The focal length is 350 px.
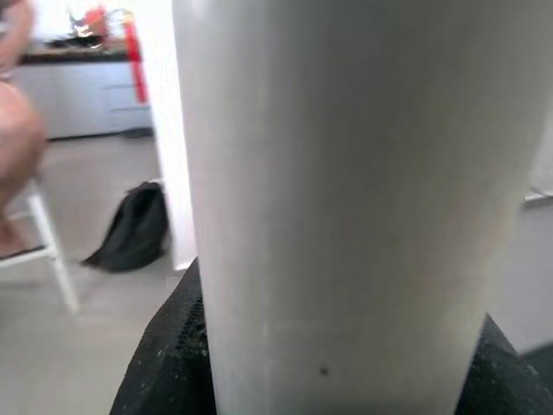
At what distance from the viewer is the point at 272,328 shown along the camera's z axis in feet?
0.20

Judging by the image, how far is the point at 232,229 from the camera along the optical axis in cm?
6.2

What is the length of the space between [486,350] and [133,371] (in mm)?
64

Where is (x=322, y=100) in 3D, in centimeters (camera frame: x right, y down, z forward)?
(0.6, -1.6, 5.1)

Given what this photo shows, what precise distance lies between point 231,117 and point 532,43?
0.05 m

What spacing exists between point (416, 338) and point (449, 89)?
0.04 metres

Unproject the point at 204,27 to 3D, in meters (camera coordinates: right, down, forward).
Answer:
(-0.012, -0.028, 0.055)

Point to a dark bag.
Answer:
(135, 229)

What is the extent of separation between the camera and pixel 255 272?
0.06m

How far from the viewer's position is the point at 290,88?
5.2cm

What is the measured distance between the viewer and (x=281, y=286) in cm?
6.0

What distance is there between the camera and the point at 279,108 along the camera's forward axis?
0.05 meters

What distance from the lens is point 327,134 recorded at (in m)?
0.05

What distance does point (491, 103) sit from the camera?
52 millimetres

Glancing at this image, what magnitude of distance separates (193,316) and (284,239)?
0.03m
